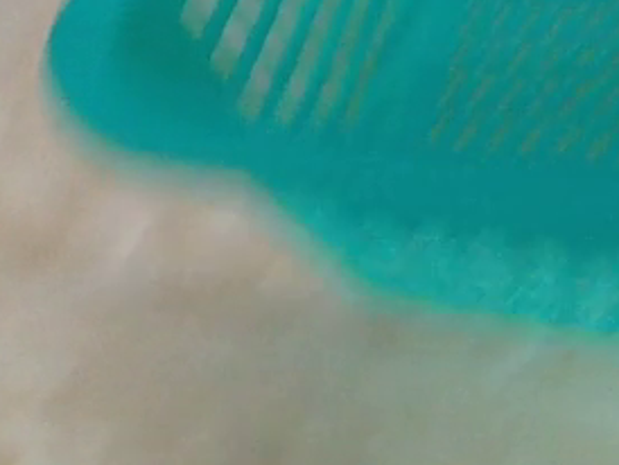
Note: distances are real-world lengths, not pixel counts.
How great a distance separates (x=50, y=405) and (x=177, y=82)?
0.111 metres

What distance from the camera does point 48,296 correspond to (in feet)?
0.846

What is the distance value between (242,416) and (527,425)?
0.223 feet

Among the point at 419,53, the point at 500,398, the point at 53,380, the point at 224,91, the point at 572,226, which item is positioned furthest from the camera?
the point at 419,53

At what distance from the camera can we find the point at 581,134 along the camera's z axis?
9.74 inches

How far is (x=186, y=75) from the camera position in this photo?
175mm

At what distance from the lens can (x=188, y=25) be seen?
178mm

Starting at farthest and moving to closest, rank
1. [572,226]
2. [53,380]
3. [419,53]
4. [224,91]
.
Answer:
[419,53] → [53,380] → [224,91] → [572,226]

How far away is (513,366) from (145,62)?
0.117m

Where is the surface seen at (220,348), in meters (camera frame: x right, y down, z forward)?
(-0.024, 0.031, 0.237)

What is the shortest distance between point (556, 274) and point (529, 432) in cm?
5.4

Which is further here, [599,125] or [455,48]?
[455,48]

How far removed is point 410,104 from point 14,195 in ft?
0.428

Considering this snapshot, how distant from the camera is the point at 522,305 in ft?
0.665

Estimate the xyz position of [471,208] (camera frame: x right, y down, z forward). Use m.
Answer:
(0.022, -0.003, 0.126)

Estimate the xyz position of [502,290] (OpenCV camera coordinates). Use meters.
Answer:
(0.040, 0.012, 0.192)

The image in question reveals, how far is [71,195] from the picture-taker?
28.0cm

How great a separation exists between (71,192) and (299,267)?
0.083 metres

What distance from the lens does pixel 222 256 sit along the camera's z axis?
255 millimetres

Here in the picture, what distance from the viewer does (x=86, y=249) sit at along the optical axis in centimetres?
26.5

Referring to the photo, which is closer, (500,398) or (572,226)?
(572,226)

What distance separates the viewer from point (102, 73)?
15.1 cm
